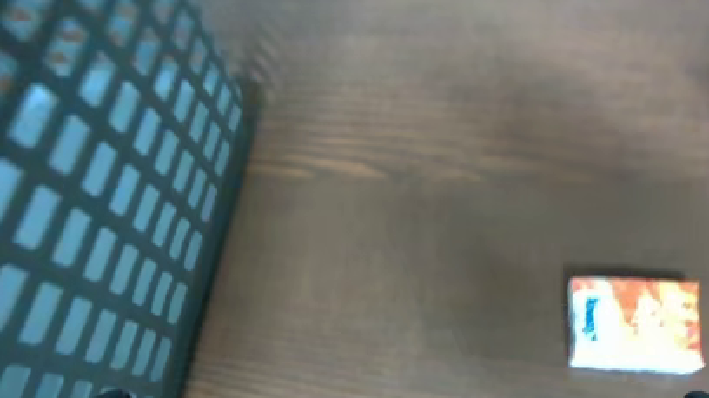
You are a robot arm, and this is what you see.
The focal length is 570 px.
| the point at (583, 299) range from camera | 32.9 centimetres |
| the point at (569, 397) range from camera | 33.2 centimetres |
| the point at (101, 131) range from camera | 28.1 centimetres |
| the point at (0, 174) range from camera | 22.9 centimetres |
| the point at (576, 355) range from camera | 32.2 centimetres |
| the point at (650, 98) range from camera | 40.8 centimetres |
